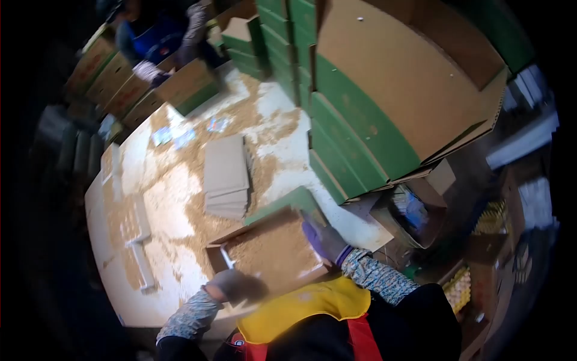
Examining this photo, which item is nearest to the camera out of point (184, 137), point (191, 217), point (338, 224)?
point (338, 224)

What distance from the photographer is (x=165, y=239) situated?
740 mm

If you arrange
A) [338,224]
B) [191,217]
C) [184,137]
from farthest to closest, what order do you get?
[184,137]
[191,217]
[338,224]

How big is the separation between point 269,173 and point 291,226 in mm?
286

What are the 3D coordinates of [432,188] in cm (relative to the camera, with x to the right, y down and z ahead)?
(50.2, 4.6, 47.0)

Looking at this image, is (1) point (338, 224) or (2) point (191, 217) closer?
(1) point (338, 224)

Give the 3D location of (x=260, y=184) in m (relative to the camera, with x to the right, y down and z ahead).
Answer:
(-0.088, 0.034, 0.718)

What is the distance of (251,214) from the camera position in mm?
682

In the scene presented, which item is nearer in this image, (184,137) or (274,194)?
(274,194)

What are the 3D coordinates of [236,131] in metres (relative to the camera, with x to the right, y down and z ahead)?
(-0.208, -0.196, 0.790)

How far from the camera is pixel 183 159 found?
0.796 m

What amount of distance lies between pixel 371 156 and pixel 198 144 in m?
0.772

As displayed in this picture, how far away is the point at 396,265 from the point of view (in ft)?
3.799

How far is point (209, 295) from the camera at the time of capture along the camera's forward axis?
0.306 m

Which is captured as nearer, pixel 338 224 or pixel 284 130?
pixel 338 224

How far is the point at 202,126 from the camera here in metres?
0.819

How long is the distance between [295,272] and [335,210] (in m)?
0.284

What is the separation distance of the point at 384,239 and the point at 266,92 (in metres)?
0.830

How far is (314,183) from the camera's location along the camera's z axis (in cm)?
68.3

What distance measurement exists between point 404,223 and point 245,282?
1.977 feet

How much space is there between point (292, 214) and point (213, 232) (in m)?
0.394

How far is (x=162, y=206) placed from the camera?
0.766 metres

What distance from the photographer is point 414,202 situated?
1.827ft
